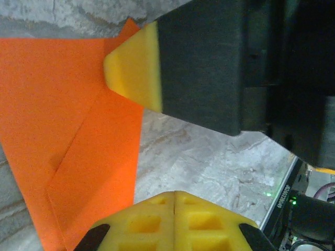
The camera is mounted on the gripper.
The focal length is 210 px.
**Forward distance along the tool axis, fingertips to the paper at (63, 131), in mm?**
About 16 mm.

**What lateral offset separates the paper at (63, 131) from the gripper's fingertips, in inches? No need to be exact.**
Left by 2 in.

